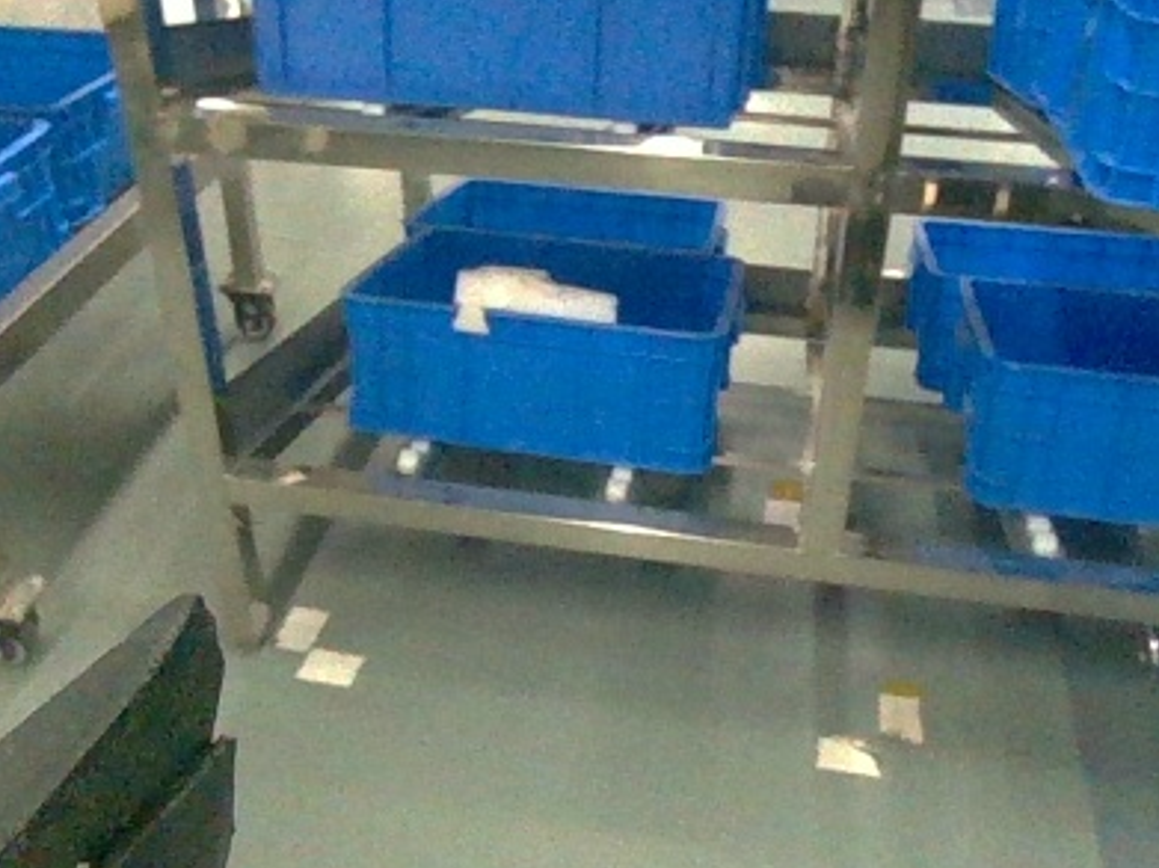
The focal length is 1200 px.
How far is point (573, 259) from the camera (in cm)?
152.8
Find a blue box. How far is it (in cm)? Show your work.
Position in the image: (620, 392)
Edges: (348, 321), (724, 369)
Size in pixels = sqrt((724 - 348)^2 + (369 - 321)^2) = 379 px
True size ≈ 40.9 cm
Distance = focal length * true size / size in pixels = 1200 * 40.9 / 379 = 129.5 cm
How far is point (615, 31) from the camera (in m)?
1.024
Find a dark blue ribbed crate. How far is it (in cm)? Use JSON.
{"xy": [481, 7], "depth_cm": 103.9}
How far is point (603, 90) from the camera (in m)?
1.044
